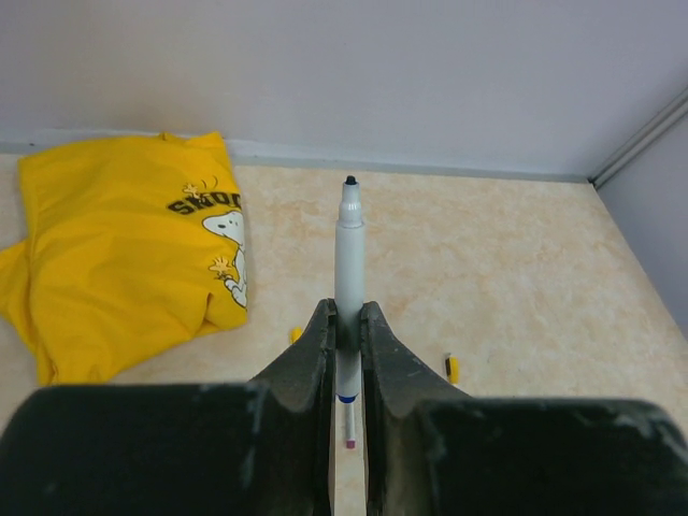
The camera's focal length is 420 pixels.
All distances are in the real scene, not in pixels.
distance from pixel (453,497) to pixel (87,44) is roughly 612 mm
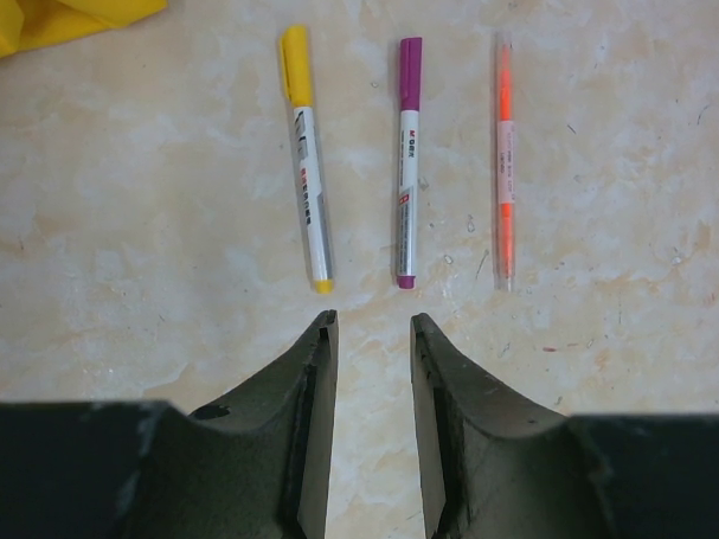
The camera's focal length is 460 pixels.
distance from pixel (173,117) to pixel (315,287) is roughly 116 mm
